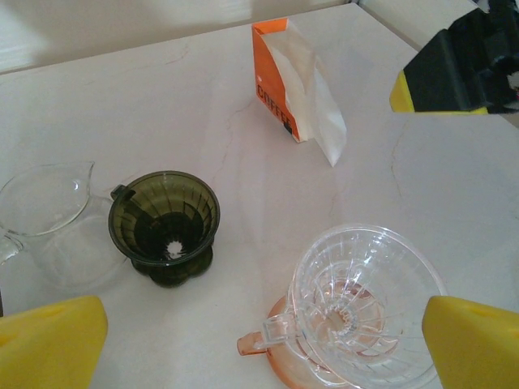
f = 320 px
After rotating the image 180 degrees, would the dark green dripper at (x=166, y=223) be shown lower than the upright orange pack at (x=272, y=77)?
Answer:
no
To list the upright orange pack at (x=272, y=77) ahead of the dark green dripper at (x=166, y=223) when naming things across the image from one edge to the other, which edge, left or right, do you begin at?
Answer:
right
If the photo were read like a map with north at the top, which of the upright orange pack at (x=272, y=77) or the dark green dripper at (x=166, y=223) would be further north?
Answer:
the upright orange pack
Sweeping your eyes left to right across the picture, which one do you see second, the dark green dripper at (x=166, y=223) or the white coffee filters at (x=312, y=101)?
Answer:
the white coffee filters
